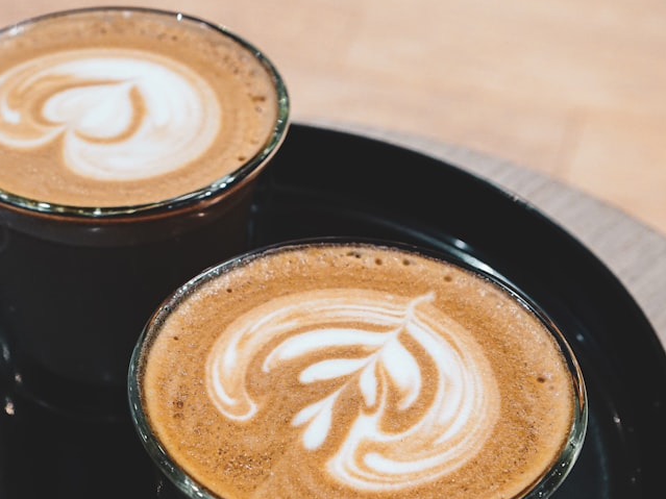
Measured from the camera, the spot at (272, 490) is 32.5 cm away.
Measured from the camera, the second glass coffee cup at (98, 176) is 41.2 cm away.
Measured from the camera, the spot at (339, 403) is 34.3 cm away.
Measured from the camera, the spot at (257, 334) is 35.9 cm away.
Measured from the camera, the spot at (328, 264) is 37.6 cm away.
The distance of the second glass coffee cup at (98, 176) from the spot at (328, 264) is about 6.8 cm.
